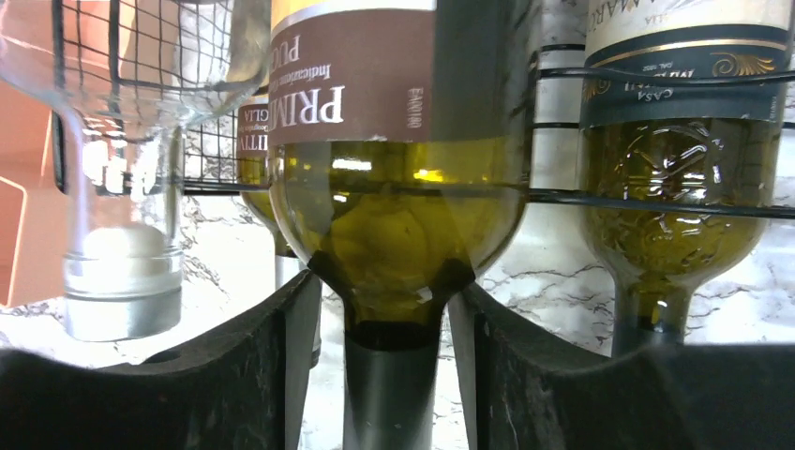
(1) How far is the wine bottle located at 252,112 displaced sideways from the gripper fingers?
Solution: Left by 2.7 inches.
(2) How far off is the wine bottle located at 252,112 from whoever took this picture?
Solution: 8.0 inches.
